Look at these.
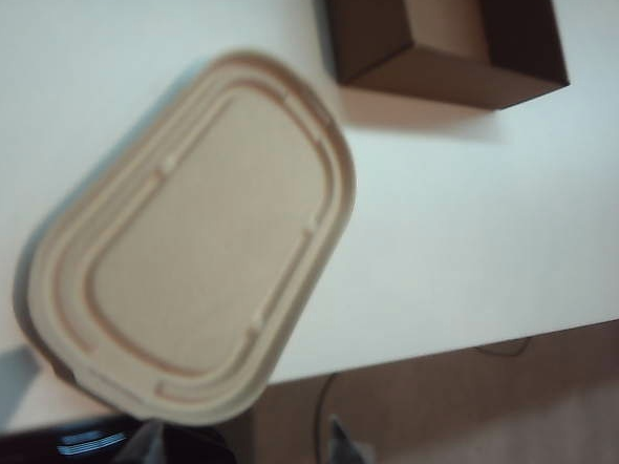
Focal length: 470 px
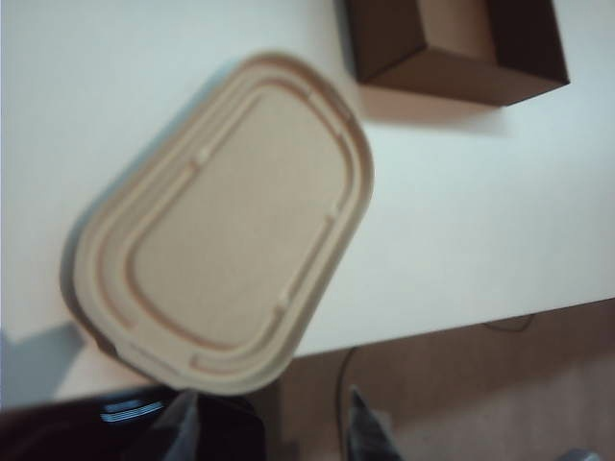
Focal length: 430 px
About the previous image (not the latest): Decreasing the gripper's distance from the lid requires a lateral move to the left.
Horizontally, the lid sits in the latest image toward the left.
